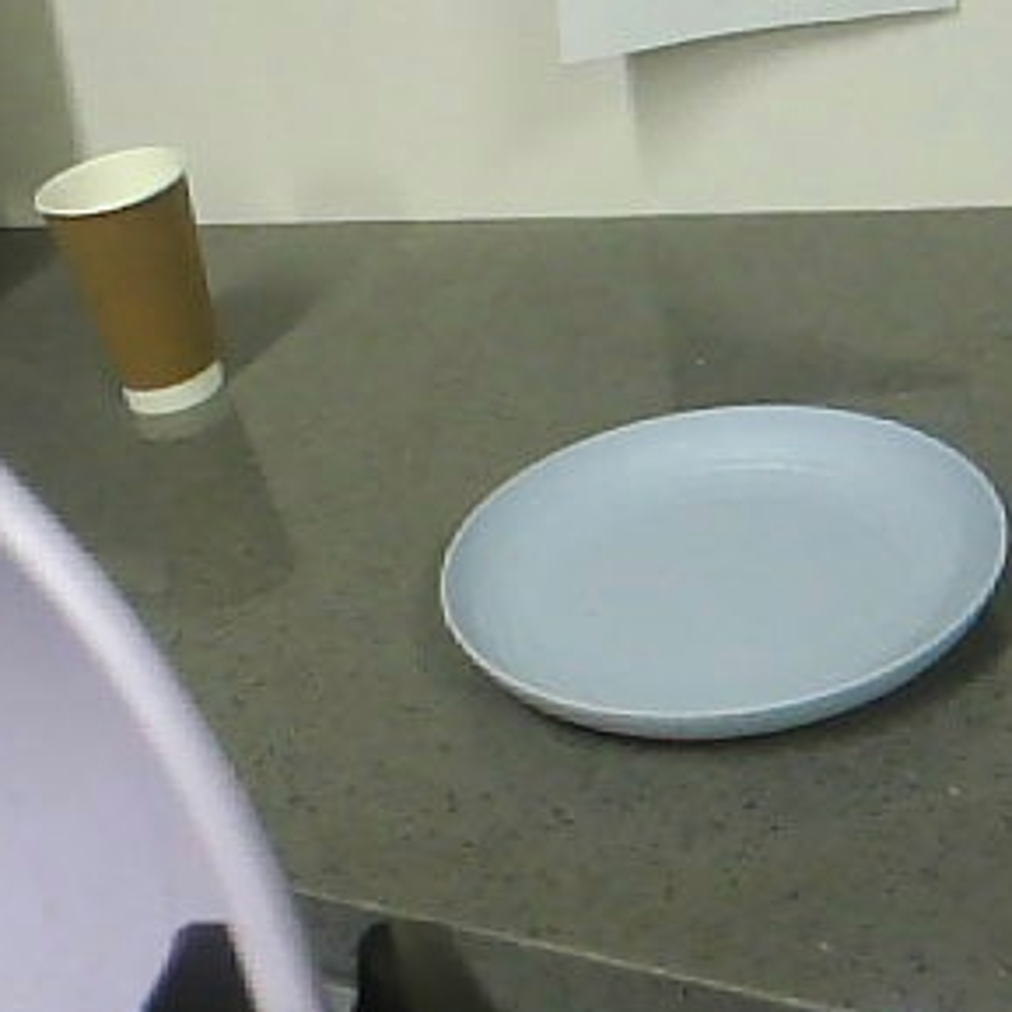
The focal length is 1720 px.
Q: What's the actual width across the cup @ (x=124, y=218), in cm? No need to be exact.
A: I'd put it at 7 cm.
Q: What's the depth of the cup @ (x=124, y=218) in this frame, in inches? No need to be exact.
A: 37 in from the camera.
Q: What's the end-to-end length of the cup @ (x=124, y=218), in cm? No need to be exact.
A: Probably 15 cm.
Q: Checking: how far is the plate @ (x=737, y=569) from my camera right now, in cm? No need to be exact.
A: 73 cm from the camera.
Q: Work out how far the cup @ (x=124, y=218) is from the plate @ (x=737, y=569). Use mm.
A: Just about 397 mm.
